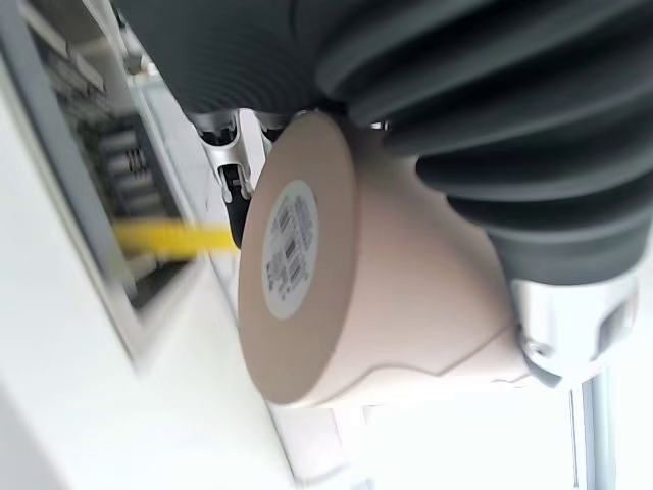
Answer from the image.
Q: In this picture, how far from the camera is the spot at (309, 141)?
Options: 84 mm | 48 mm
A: 84 mm
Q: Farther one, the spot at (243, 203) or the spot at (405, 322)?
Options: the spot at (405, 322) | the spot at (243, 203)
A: the spot at (243, 203)
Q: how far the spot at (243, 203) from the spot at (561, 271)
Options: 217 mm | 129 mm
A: 129 mm
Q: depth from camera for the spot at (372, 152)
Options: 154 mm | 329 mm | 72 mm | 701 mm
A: 72 mm
